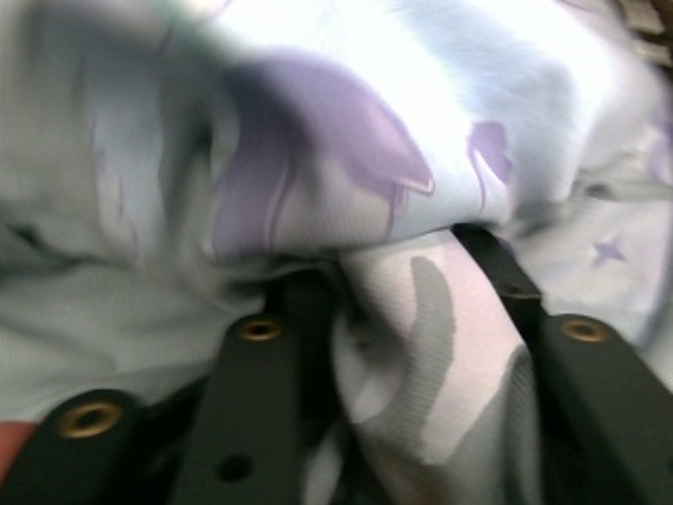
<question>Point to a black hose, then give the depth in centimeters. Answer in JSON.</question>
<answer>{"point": null, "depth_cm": null}</answer>
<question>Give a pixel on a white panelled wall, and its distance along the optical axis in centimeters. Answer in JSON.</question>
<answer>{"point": null, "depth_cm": null}</answer>
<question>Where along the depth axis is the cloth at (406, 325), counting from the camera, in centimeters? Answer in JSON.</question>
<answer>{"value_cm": 7.1}</answer>
